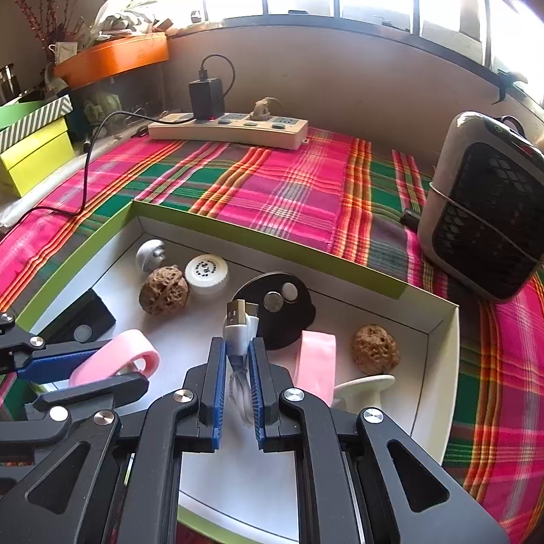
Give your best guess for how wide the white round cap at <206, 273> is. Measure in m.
Approximately 0.026m.
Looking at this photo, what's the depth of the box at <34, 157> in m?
Approximately 0.321m.
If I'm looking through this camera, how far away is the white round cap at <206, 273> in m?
Approximately 0.155m.
